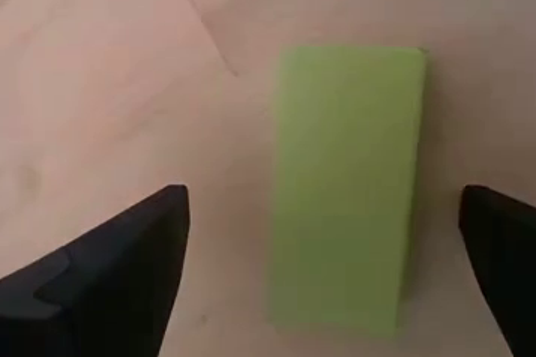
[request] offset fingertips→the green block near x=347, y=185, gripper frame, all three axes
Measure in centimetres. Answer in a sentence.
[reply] The TCP reaches the green block near x=347, y=185 after a tool-frame translation of 0.5 cm to the right, 0.9 cm up and 0.4 cm back.
